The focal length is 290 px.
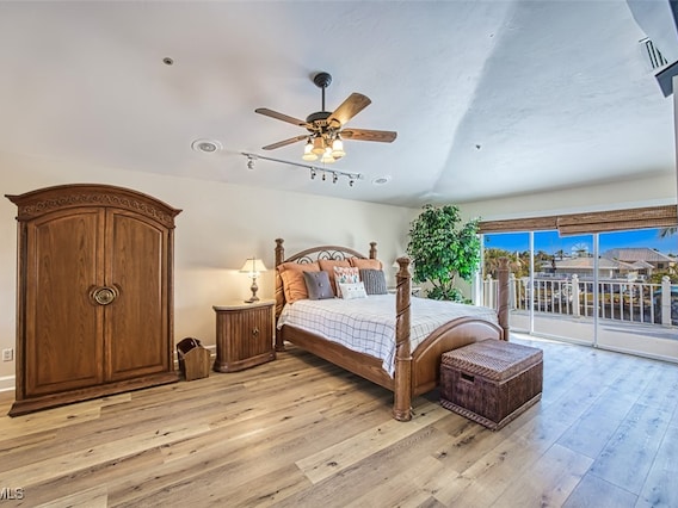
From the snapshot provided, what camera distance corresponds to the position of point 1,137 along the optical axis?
259 centimetres

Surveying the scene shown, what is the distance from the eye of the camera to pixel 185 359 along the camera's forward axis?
3.15m

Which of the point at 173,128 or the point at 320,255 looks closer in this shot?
the point at 173,128

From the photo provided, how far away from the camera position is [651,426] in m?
2.50

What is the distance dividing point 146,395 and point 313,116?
3043 mm

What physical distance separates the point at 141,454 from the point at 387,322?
210cm

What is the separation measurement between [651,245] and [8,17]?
7205mm

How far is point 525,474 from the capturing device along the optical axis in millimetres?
1912

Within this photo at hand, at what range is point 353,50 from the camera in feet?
7.52

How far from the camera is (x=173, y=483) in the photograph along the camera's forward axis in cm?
171

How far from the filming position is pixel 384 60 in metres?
2.45

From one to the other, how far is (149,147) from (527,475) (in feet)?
14.1

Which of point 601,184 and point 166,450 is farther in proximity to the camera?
point 601,184

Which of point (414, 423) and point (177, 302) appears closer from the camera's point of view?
point (414, 423)

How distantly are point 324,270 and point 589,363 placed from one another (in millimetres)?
3670

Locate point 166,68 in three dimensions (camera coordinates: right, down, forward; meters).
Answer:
(-1.38, -1.47, 2.23)

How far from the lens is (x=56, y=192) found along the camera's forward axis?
250 cm

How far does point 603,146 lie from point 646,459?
321 cm

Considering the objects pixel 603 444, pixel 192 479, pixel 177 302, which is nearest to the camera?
pixel 192 479

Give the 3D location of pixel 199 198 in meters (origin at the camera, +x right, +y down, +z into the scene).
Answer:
(-1.92, -0.76, 3.88)

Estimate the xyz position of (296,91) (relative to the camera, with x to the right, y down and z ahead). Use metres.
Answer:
(-0.39, -1.46, 2.59)

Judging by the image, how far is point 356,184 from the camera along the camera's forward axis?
4899 millimetres

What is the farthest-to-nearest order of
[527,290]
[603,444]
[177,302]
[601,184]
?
[527,290]
[601,184]
[177,302]
[603,444]
